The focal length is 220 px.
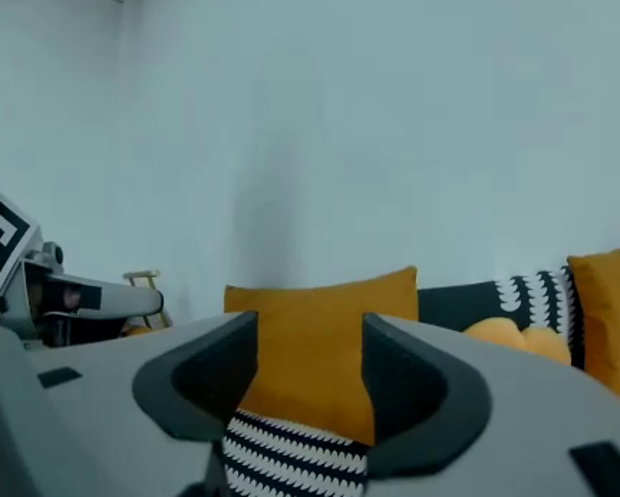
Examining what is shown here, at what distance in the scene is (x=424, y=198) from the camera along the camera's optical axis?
46.0cm

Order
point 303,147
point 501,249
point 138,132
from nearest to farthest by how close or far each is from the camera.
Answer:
point 501,249 → point 303,147 → point 138,132

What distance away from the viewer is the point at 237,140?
0.650m

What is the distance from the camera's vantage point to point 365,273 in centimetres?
56.3

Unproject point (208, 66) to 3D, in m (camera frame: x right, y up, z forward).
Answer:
(-0.402, 0.689, 0.618)

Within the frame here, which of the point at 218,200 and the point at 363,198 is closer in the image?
the point at 363,198

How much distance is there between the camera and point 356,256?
0.563 metres

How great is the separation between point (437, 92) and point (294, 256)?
1.919 ft

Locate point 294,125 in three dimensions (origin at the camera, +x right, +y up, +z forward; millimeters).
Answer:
(-45, 360, 574)

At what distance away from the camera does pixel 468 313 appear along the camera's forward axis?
0.420 meters

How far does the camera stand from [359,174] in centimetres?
51.6

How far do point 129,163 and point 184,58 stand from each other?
0.579 metres

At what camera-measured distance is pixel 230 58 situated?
58.9 cm

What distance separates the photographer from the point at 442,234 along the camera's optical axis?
459mm

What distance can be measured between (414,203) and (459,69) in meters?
0.366

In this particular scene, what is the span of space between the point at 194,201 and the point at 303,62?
0.628 m

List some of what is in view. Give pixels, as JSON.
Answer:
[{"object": "wide orange cushion", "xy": [319, 345]}, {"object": "flower-shaped cushion", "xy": [518, 339]}]

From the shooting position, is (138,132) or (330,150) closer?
(330,150)
